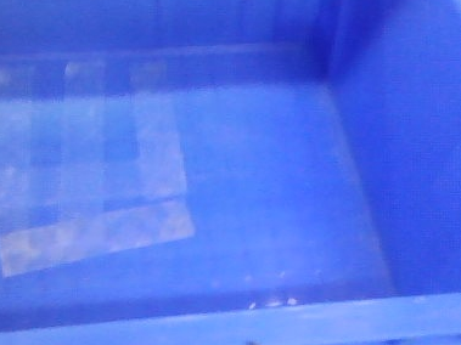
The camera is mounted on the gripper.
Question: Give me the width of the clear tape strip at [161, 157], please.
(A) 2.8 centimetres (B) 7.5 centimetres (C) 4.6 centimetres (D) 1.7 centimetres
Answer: (A)

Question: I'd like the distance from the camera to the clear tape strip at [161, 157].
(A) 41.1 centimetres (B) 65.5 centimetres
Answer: (A)

